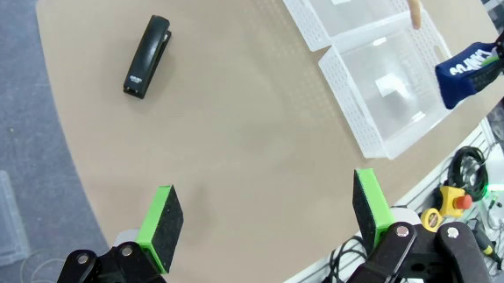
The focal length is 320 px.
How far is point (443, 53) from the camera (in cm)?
58.1
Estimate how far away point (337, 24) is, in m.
0.600
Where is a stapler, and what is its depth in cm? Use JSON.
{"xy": [147, 55], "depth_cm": 43.1}
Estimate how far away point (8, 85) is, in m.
1.201
